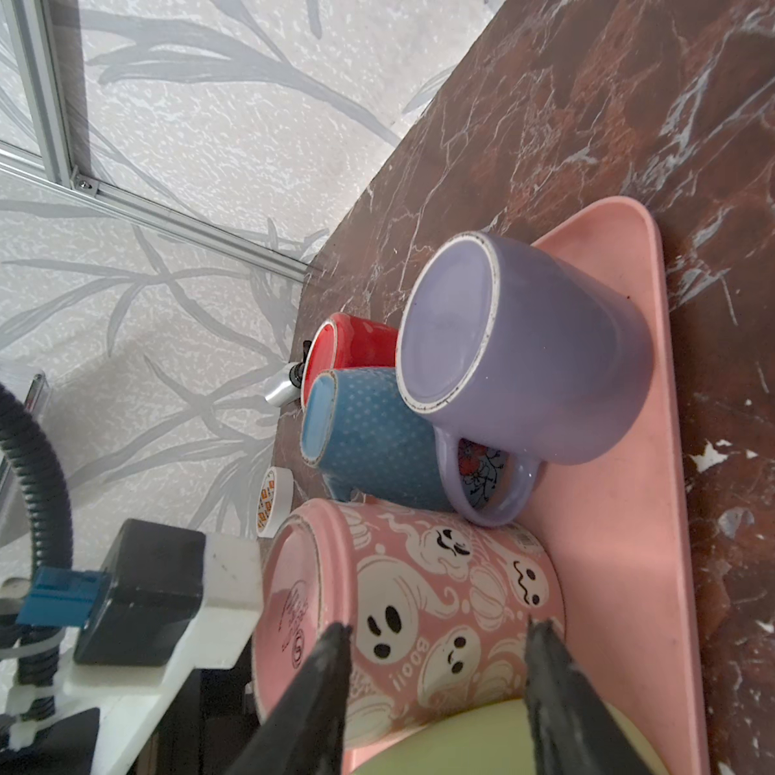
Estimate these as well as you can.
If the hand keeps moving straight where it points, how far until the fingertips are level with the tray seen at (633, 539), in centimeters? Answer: 7.6 centimeters
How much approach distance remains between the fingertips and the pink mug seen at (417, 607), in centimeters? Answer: 5.1 centimeters
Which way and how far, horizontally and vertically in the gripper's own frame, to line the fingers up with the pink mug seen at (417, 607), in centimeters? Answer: left: 0.4 centimeters, down: 5.3 centimeters
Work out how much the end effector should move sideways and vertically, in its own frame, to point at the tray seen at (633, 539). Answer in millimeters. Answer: right: 87 millimeters, down: 47 millimeters
